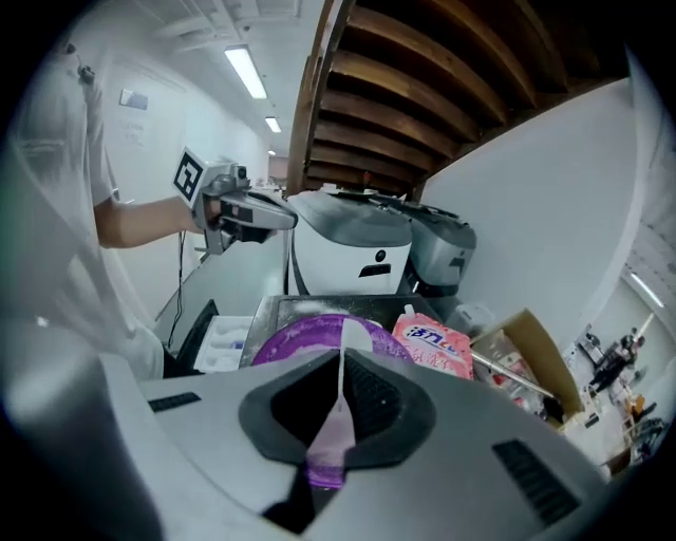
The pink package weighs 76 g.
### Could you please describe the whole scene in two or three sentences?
A wide, round-edged view looks over a grey gripper towards a dark surface holding a round purple dish, a pink package and two white and grey appliances, with an open cardboard box to the right. On the left, a person in a white top has a hand-held device on their arm. Wooden beams or stair treads slope overhead, and white walls and ceiling lights can be seen around them.

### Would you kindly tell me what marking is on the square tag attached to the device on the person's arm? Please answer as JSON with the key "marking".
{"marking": "black and white blocky square code"}

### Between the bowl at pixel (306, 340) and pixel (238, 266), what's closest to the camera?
the bowl at pixel (306, 340)

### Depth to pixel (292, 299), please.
~42.0 cm

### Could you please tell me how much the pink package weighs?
The pink package weighs 76 g.

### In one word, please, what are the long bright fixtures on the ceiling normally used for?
Lighting

